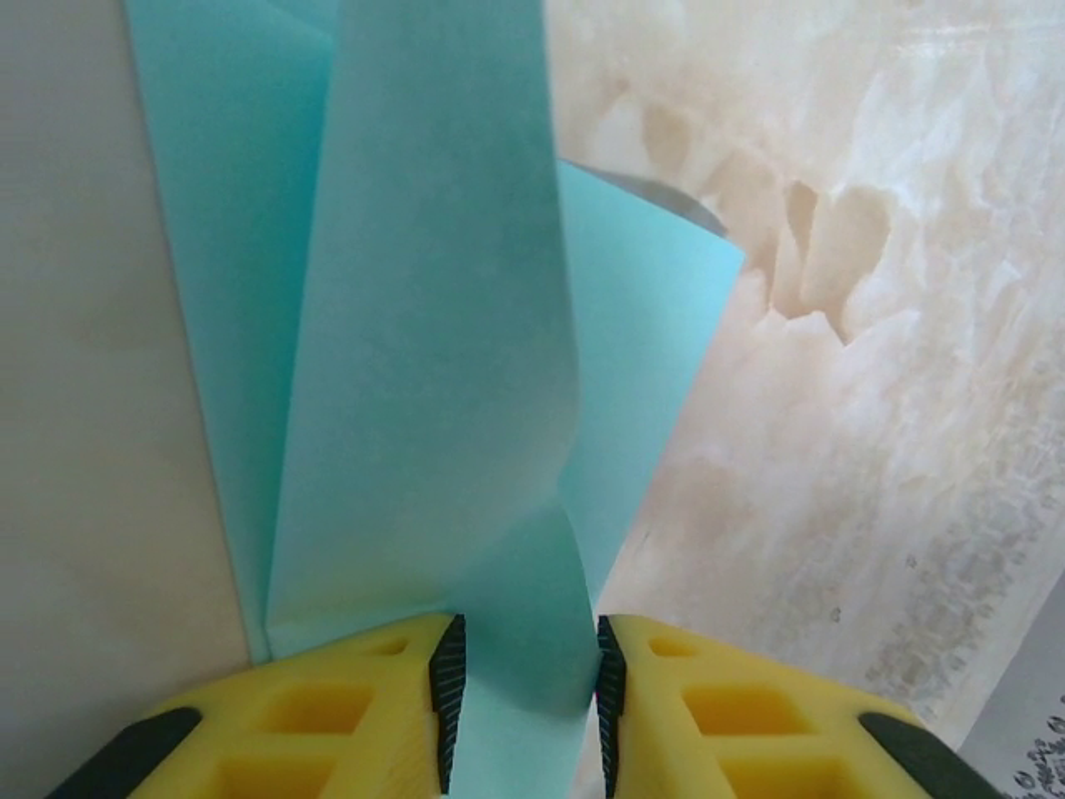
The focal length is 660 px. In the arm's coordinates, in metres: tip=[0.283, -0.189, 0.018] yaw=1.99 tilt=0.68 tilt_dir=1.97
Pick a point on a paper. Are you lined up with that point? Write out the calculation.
Paper: pixel (438, 436)
Spot straight below the gripper: (527, 644)
Error right in the picture: about -0.011 m
Error up in the picture: about 0.037 m
Picture right, in the arm's axes = (cos(yaw), sin(yaw)) = (cos(1.99), sin(1.99)) = (-0.407, 0.913)
Picture up, in the arm's axes = (-sin(yaw), cos(yaw)) = (-0.913, -0.407)
Move = error right * picture right + error up * picture up = -0.011 * (-0.407, 0.913) + 0.037 * (-0.913, -0.407) = (-0.029, -0.025) m
Goal = tip + move = (0.283, -0.189) + (-0.029, -0.025) = (0.254, -0.214) m
Length of the move = sqrt((-0.029)^2 + (-0.025)^2) = 0.038 m
Lined up (within 0.02 m)? 0.038 >= 0.02, so no
